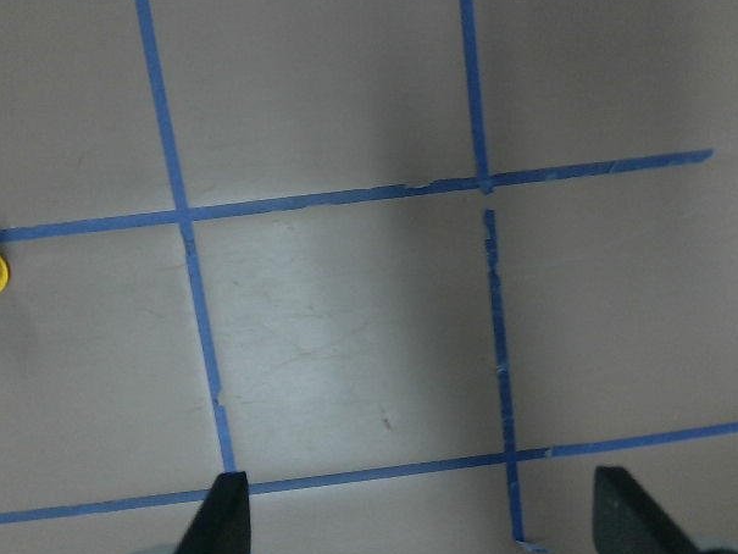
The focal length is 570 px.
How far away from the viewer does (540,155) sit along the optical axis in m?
0.442

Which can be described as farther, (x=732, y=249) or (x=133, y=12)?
(x=732, y=249)

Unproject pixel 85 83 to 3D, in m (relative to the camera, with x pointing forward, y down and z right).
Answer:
(0.423, -0.143, -0.208)

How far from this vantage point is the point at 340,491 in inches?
19.58

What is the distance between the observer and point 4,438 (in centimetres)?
48.1

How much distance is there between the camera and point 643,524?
111 mm

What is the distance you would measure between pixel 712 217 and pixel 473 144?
0.205m

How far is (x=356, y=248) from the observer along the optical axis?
17.89 inches

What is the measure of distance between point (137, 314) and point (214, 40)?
0.219 meters

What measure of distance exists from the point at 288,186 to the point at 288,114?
54 mm

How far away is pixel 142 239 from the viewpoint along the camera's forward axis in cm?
44.9

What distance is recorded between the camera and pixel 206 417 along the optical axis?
481 millimetres

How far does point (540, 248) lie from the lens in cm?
45.8

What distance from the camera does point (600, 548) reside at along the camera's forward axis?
13.0 centimetres

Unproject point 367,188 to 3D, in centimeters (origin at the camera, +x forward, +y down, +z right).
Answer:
(44.5, -6.9, -0.1)

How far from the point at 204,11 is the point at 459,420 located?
0.378m

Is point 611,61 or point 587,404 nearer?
point 611,61

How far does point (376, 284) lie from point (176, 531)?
0.280 m

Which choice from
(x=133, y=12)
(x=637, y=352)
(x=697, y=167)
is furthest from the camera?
(x=637, y=352)

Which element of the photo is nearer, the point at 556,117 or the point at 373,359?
the point at 556,117

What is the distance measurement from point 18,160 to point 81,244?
76 millimetres

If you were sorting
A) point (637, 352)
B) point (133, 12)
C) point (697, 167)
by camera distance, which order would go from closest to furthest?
point (133, 12), point (697, 167), point (637, 352)

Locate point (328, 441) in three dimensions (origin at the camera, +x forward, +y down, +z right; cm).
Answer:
(48.8, 14.0, -3.4)
